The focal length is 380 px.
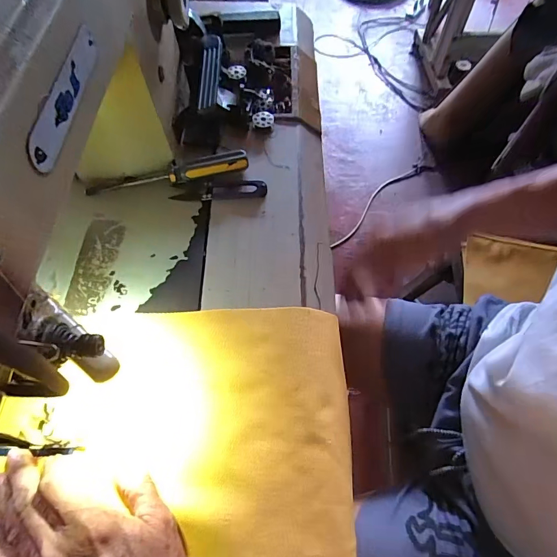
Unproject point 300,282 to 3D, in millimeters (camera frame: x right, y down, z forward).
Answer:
(21, 4, 362)

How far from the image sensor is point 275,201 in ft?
1.320

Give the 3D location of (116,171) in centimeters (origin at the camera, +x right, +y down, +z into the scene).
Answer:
(-17.2, -11.4, 40.7)

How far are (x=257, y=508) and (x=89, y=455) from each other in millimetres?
129

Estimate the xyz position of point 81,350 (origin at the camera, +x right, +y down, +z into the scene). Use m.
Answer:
(-0.103, 0.037, 0.199)

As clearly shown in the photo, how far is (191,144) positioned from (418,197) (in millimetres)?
1122

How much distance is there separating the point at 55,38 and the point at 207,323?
0.720 feet

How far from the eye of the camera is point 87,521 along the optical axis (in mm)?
223

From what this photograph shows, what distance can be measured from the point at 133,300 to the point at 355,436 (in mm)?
551

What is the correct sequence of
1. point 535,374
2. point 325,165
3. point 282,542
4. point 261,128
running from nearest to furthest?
point 282,542
point 535,374
point 261,128
point 325,165

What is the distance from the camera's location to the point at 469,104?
1342 millimetres

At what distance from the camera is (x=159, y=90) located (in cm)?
36.5

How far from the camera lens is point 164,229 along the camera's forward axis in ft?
1.284

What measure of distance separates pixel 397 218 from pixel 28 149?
4.165 feet

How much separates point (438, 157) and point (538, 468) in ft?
4.675

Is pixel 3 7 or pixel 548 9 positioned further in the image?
pixel 548 9

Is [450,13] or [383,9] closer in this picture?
[450,13]

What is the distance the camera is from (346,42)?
1.894 m

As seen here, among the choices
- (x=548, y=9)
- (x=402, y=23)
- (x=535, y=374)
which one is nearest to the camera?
(x=535, y=374)

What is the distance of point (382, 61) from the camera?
6.173 ft

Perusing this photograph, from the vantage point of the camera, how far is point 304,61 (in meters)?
0.526

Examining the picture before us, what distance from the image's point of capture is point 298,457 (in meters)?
0.285
